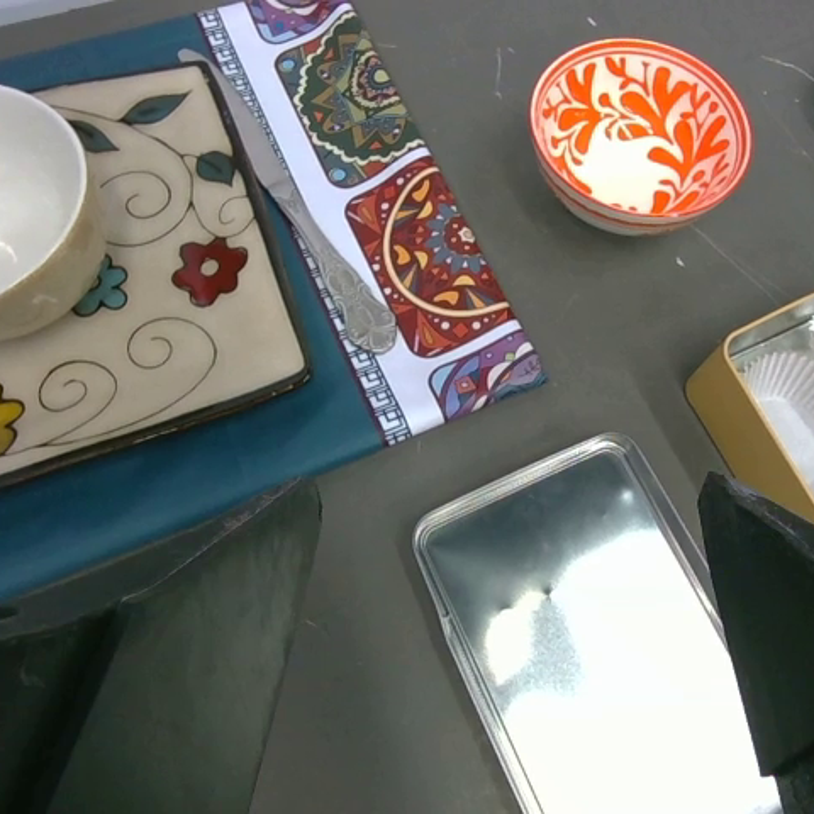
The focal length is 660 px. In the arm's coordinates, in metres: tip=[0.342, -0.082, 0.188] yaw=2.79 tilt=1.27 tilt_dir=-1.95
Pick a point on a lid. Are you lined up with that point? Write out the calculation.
Lid: at (582, 628)
Spot straight below the gripper: (482, 591)
Offset right in the image ≈ 0.046 m
Offset up in the image ≈ -0.015 m
Image right, in the arm's axes = (cos(yaw), sin(yaw)) = (cos(2.79), sin(2.79)) = (-0.939, 0.344)
Image up, in the arm's axes = (-sin(yaw), cos(yaw)) = (-0.344, -0.939)
Move = offset right · image right + offset up · image up = 0.046 · (-0.939, 0.344) + (-0.015) · (-0.344, -0.939) = (-0.038, 0.030) m
New position = tip + move = (0.342, -0.082) + (-0.038, 0.030) = (0.304, -0.052) m
Length of the move = √((-0.038)² + 0.030²) = 0.048 m
Lined up (within 0.02 m)? 0.048 ≥ 0.02, so no
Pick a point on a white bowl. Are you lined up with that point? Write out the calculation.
White bowl: at (27, 238)
Spot straight below the gripper: (482, 591)
Offset right in the image ≈ -0.226 m
Offset up in the image ≈ 0.161 m
Image right, in the arm's axes = (cos(yaw), sin(yaw)) = (cos(2.79), sin(2.79)) = (-0.939, 0.344)
Image up, in the arm's axes = (-sin(yaw), cos(yaw)) = (-0.344, -0.939)
Move = offset right · image right + offset up · image up = -0.226 · (-0.939, 0.344) + 0.161 · (-0.344, -0.939) = (0.157, -0.229) m
New position = tip + move = (0.342, -0.082) + (0.157, -0.229) = (0.499, -0.311) m
Length of the move = √(0.157² + (-0.229)²) = 0.278 m
Lined up (within 0.02 m)? 0.278 ≥ 0.02, so no
